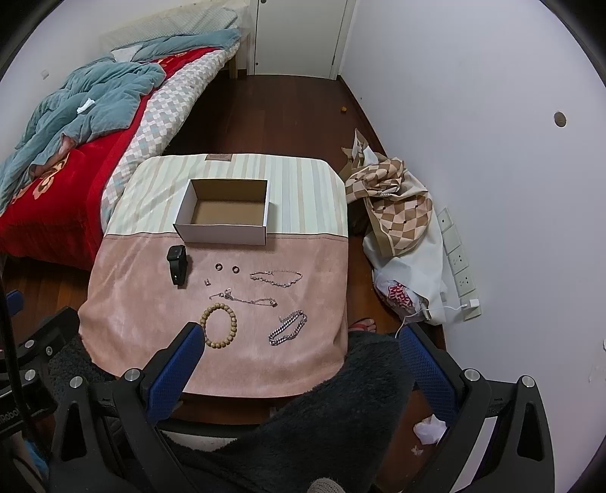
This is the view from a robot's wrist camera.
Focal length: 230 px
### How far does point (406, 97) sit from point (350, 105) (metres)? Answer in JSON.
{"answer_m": 0.885}

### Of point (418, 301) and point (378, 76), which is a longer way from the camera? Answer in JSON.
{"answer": "point (378, 76)"}

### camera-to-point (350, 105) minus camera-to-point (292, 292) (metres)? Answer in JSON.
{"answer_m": 1.257}

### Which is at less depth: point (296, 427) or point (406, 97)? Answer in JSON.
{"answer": "point (296, 427)"}

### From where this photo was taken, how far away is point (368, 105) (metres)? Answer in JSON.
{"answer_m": 1.425}

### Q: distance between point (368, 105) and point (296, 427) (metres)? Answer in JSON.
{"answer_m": 1.863}

